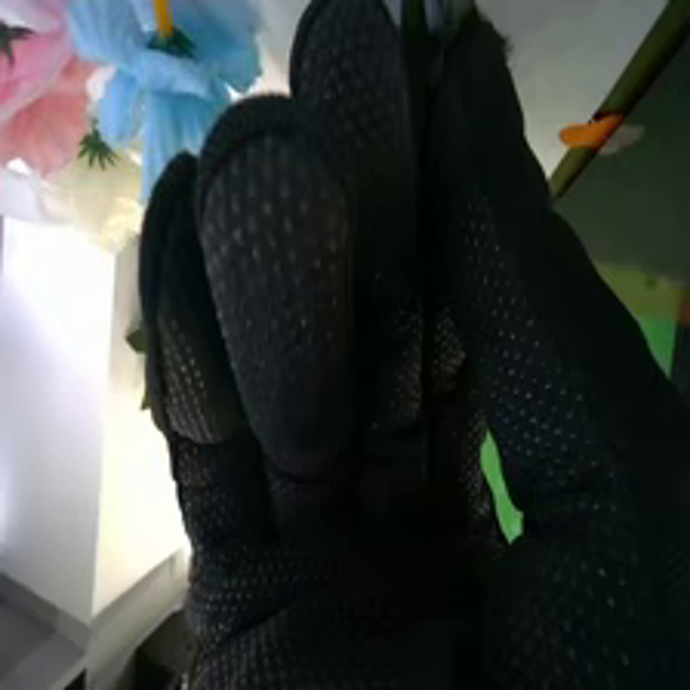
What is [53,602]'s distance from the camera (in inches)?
107.98

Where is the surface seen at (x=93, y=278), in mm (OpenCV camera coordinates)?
(-1963, -278, 2662)

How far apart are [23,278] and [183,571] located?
2.141 meters

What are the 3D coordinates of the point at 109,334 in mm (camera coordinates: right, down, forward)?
(-1838, -37, 2655)

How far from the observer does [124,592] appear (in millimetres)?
3049

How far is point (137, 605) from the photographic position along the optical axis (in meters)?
3.203

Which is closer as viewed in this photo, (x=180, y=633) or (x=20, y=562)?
(x=20, y=562)

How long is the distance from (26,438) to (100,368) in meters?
0.729

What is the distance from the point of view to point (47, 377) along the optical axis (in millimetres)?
2715

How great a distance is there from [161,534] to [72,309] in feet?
4.762

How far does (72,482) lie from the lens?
8.876 ft

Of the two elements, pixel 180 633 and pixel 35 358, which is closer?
pixel 35 358

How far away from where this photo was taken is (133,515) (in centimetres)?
304.8

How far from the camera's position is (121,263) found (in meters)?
2.679

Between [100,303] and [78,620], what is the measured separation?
142.4 cm

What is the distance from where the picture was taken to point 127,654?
10.336 feet
